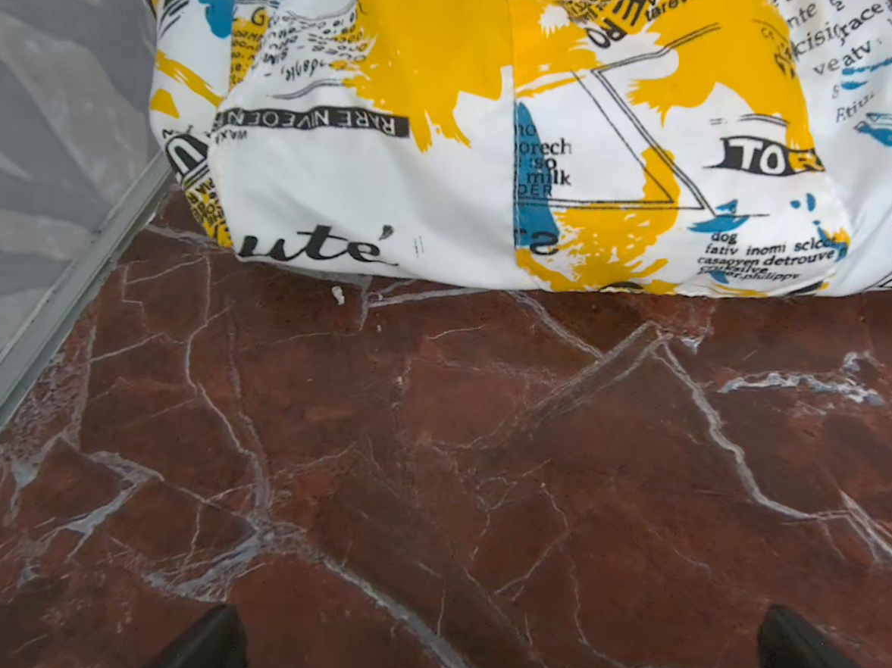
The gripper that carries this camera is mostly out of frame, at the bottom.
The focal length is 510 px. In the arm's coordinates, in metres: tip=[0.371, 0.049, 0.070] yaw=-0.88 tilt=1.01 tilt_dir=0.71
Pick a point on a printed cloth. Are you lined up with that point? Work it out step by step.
Printed cloth: at (527, 92)
Where the gripper would land if lowered vertically: (509, 654)
Error right in the picture ≈ 0.009 m
Error up in the picture ≈ 0.141 m
Picture right, in the arm's axes = (cos(yaw), sin(yaw)) = (cos(-0.88), sin(-0.88)) = (0.637, -0.771)
Picture up, in the arm's axes = (-sin(yaw), cos(yaw)) = (0.771, 0.637)
Move = error right × picture right + error up × picture up = 0.009 × (0.637, -0.771) + 0.141 × (0.771, 0.637) = (0.114, 0.083) m
Target = tip + move = (0.371, 0.049) + (0.114, 0.083) = (0.485, 0.132) m
Distance to move = √(0.114² + 0.083²) = 0.141 m
Lined up (within 0.02 m)? 0.141 ≥ 0.02, so no
